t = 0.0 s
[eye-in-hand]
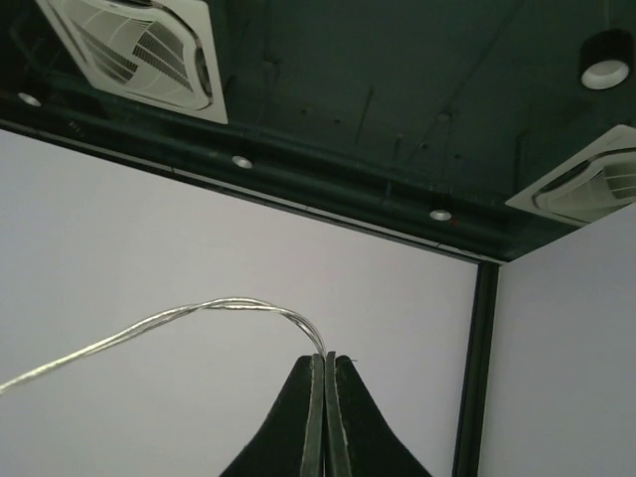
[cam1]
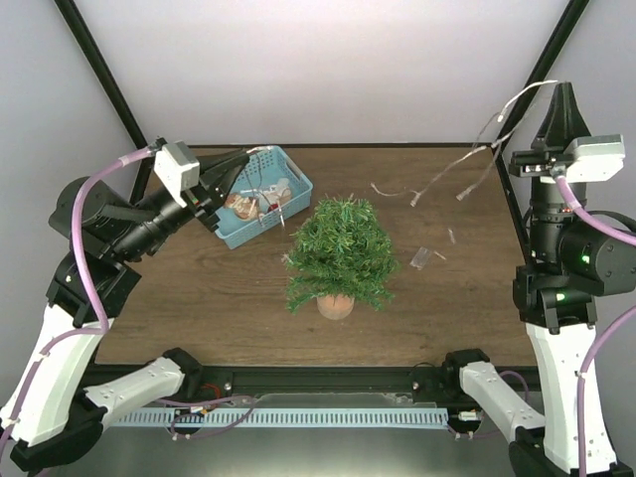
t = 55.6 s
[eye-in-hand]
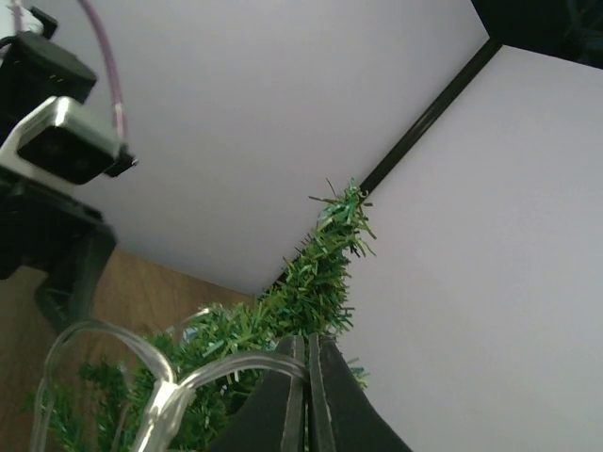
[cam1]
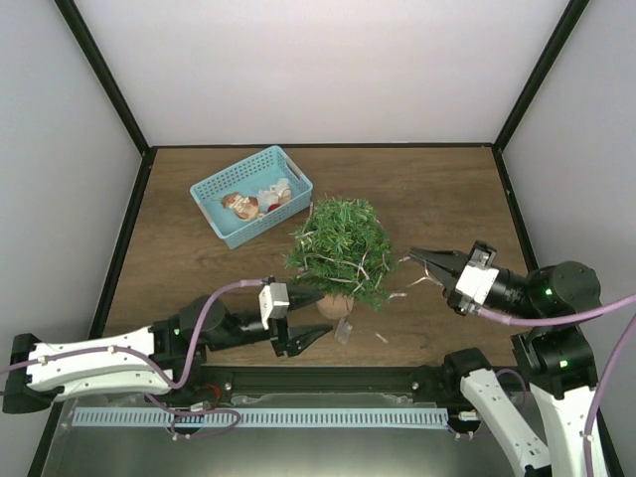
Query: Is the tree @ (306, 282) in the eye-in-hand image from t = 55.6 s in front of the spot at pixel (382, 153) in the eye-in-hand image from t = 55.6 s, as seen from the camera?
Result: yes
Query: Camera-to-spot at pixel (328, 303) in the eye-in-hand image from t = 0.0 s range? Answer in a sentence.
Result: The spot at pixel (328, 303) in the eye-in-hand image from t = 0.0 s sits 68.9 cm from the camera.
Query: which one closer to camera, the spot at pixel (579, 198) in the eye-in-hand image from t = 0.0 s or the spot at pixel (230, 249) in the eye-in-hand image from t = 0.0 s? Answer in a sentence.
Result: Depth-wise, of the spot at pixel (579, 198) in the eye-in-hand image from t = 0.0 s and the spot at pixel (230, 249) in the eye-in-hand image from t = 0.0 s, the nearer is the spot at pixel (230, 249) in the eye-in-hand image from t = 0.0 s.
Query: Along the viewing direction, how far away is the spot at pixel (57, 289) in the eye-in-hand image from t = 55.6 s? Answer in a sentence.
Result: The spot at pixel (57, 289) in the eye-in-hand image from t = 55.6 s has a depth from the camera of 25.2 cm.
